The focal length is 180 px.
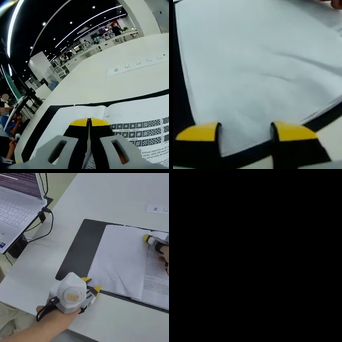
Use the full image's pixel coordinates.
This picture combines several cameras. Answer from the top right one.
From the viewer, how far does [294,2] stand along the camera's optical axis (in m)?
0.272

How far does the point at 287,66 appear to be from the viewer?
171mm

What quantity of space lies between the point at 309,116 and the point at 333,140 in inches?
1.12

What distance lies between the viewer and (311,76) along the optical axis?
0.162 meters

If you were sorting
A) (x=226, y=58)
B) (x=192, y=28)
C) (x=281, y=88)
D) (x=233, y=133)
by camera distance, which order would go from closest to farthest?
1. (x=233, y=133)
2. (x=281, y=88)
3. (x=226, y=58)
4. (x=192, y=28)

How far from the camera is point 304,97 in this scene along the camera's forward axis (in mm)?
147

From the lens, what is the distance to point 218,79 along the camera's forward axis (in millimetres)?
161

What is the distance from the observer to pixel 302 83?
0.156m

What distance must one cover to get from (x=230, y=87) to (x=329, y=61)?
0.339 ft

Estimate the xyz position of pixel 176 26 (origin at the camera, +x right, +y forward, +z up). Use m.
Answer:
(-0.120, 0.230, 0.081)

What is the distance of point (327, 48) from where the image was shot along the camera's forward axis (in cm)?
18.8

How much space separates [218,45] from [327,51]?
4.91 inches

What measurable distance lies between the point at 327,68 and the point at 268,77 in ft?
0.199

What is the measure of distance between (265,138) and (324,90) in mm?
68

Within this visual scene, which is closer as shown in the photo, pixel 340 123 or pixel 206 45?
pixel 340 123

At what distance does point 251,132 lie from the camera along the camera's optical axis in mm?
128

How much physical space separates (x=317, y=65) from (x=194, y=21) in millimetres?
181

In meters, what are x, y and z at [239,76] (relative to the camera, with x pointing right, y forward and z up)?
(-0.016, 0.164, 0.007)

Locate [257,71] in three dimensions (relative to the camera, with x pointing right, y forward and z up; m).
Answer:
(0.000, 0.168, 0.012)

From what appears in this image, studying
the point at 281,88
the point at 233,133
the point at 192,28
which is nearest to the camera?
the point at 233,133

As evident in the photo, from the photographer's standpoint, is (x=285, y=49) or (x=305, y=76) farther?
(x=285, y=49)

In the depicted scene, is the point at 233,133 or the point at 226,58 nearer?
the point at 233,133

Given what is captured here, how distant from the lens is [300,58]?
0.178 meters
